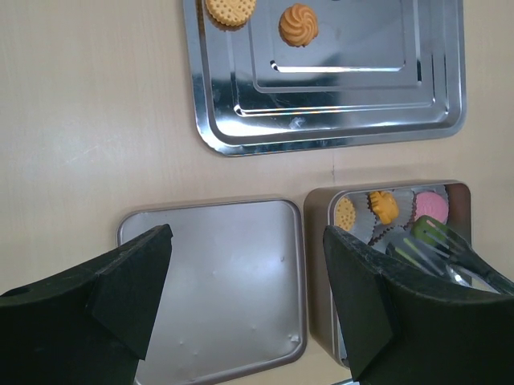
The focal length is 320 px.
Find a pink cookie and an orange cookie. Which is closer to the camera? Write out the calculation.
Pink cookie: at (430, 204), depth: about 37.2 cm
Orange cookie: at (299, 20), depth: about 32.1 cm
Comparison: 32.1 < 37.2
Closer to the camera: orange cookie
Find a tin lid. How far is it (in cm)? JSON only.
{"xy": [230, 321], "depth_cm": 32.9}
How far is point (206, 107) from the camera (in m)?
0.304
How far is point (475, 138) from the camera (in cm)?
42.5
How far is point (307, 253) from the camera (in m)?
0.350
